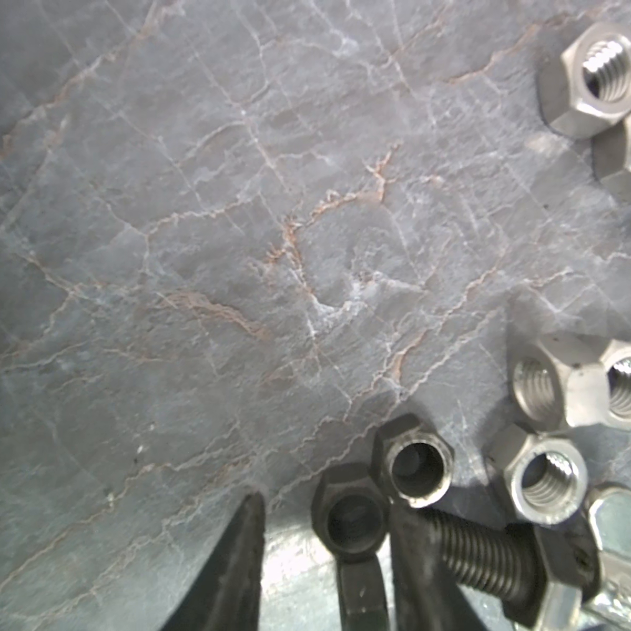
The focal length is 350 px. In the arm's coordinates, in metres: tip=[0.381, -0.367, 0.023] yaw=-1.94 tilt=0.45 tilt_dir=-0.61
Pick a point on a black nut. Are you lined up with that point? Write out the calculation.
Black nut: pixel (352, 521)
Spot straight below the gripper: (324, 510)
Offset right in the picture: about 0.008 m
Offset up in the picture: about -0.004 m
Picture right, in the arm's axes = (cos(yaw), sin(yaw)) = (cos(-1.94), sin(-1.94)) = (-0.361, -0.933)
Picture up, in the arm's axes = (-sin(yaw), cos(yaw)) = (0.933, -0.361)
Move = offset right * picture right + offset up * picture up = 0.008 * (-0.361, -0.933) + (-0.004) * (0.933, -0.361) = (-0.007, -0.006) m
New position = tip + move = (0.381, -0.367) + (-0.007, -0.006) = (0.374, -0.373) m
Distance to move = sqrt((-0.007)^2 + (-0.006)^2) = 0.009 m
Lined up (within 0.02 m)? 0.009 < 0.02, so yes
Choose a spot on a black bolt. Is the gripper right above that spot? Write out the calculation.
Black bolt: pixel (476, 551)
Spot straight below the gripper: (324, 510)
Offset right in the picture: about 0.041 m
Offset up in the picture: about -0.011 m
Picture right, in the arm's axes = (cos(yaw), sin(yaw)) = (cos(-1.94), sin(-1.94)) = (-0.361, -0.933)
Picture up, in the arm's axes = (-sin(yaw), cos(yaw)) = (0.933, -0.361)
Move = offset right * picture right + offset up * picture up = 0.041 * (-0.361, -0.933) + (-0.011) * (0.933, -0.361) = (-0.025, -0.034) m
New position = tip + move = (0.381, -0.367) + (-0.025, -0.034) = (0.356, -0.401) m
Distance to move = sqrt((-0.025)^2 + (-0.034)^2) = 0.042 m
Lined up (within 0.02 m)? 0.042 >= 0.02, so no
